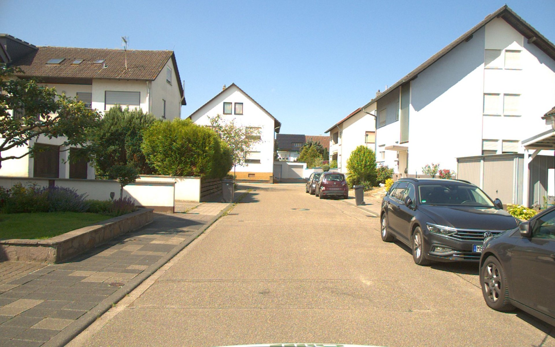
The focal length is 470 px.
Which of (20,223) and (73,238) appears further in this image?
(20,223)

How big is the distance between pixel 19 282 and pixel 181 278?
2.09 metres

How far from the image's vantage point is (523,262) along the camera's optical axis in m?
4.93

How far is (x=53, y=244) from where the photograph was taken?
7197 mm

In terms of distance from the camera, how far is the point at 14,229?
29.0 ft

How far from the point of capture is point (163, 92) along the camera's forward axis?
36022mm

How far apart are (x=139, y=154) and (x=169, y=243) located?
562 inches

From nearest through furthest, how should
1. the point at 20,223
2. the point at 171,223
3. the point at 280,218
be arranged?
the point at 20,223
the point at 171,223
the point at 280,218

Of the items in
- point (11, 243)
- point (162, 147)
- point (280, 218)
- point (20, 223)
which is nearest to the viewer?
point (11, 243)

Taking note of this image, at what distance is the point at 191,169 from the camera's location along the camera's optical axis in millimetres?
21819

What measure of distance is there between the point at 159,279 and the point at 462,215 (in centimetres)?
496

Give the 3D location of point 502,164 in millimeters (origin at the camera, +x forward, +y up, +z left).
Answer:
(18860, 234, -8920)

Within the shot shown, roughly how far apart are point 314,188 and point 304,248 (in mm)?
24138

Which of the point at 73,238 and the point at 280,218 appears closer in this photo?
the point at 73,238

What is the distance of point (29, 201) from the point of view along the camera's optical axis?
11.7m

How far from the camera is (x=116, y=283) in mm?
6275

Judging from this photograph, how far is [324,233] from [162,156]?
1227 cm

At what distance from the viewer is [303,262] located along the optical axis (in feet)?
26.2

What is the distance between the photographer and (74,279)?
251 inches

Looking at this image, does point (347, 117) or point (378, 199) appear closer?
point (378, 199)

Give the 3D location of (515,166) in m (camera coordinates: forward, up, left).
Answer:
(17.79, 0.17, -8.90)

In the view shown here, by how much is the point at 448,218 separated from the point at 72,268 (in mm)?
6032

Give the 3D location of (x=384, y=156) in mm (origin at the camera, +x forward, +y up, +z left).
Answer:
(38577, 1121, -8427)
